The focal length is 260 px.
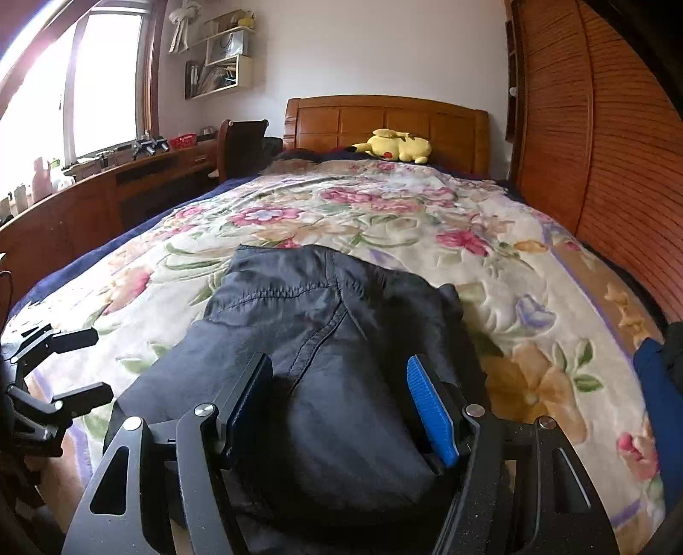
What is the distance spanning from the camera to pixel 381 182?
113.5 cm

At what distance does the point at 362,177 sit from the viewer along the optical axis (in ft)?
3.896

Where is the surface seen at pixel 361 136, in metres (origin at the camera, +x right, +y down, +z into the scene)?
(0.138, -1.013, 1.510)

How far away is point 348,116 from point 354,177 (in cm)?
67.6

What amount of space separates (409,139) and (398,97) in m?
0.376

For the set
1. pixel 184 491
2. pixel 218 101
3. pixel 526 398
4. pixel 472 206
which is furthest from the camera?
pixel 218 101

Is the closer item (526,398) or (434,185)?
(526,398)

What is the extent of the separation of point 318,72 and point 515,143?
1367 millimetres

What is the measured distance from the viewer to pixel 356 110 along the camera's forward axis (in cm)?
144.9

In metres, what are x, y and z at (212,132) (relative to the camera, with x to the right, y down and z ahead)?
(-1.027, -1.289, 1.674)

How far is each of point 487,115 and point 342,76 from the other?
1.028 meters

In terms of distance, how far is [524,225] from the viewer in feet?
1.988

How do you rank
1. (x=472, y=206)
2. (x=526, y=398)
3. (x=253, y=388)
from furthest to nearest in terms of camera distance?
(x=472, y=206)
(x=526, y=398)
(x=253, y=388)

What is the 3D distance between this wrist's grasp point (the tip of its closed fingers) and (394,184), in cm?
112.9

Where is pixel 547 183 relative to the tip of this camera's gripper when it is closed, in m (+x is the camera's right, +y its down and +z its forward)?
(0.937, -0.532, 0.730)

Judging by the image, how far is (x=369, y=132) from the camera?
149.1cm

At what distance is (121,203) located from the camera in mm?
897

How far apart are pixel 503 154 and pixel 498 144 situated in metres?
0.081

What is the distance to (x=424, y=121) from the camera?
140.1cm

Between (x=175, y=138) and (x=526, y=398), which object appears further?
(x=175, y=138)

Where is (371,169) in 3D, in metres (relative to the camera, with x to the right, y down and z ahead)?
(0.160, -0.644, 1.283)

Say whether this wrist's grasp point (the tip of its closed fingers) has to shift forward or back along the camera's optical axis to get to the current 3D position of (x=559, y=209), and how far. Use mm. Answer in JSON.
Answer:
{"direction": "forward", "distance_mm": 648}

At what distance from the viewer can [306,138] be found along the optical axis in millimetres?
1579

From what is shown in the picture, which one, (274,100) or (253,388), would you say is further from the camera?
(274,100)

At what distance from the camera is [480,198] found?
95.0 cm

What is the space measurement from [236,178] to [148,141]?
2.328ft

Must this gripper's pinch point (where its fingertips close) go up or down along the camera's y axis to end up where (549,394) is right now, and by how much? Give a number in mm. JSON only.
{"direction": "down", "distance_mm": 85}
